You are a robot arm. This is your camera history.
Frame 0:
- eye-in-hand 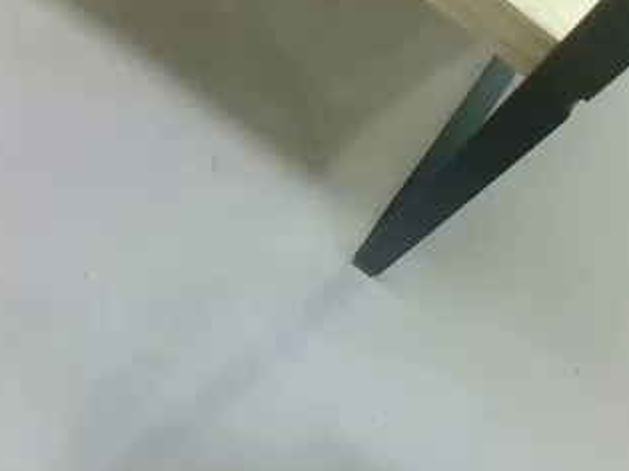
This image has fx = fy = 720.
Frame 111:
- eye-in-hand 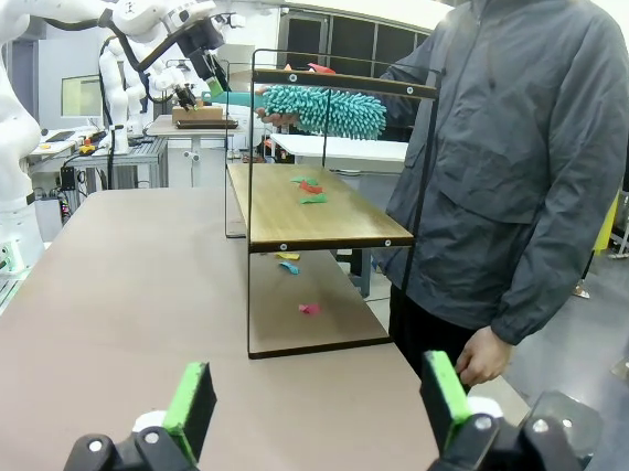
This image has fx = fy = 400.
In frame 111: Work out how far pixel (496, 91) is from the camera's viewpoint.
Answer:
52.4 centimeters.
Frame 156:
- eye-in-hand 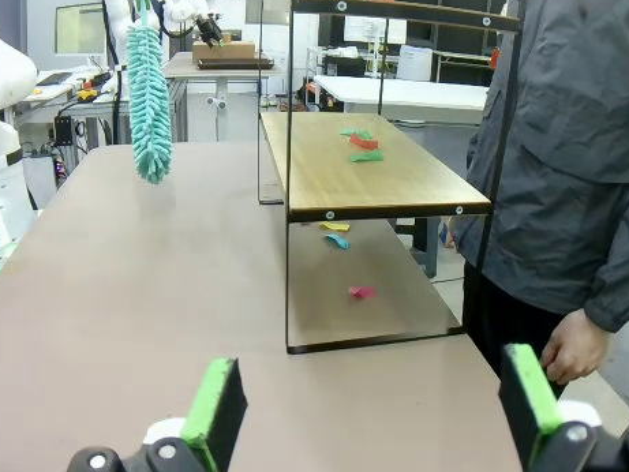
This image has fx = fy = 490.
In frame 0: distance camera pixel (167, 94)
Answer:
27.9 centimeters.
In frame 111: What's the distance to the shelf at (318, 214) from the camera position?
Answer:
52.8 centimeters.
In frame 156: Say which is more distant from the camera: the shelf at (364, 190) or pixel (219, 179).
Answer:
Pixel (219, 179).
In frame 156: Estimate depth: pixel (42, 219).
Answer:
76.7 centimeters.
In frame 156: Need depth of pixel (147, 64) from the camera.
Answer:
77.9 centimeters.
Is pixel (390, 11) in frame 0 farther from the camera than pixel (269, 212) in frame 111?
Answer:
No.
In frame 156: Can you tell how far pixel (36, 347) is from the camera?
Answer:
47.6 centimeters.
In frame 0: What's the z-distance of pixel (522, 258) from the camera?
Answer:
28.8 centimeters.
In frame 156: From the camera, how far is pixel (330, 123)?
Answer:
73.3 centimeters.
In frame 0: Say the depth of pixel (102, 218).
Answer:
26.1 centimeters.
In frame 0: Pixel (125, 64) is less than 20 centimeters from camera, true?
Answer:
No.
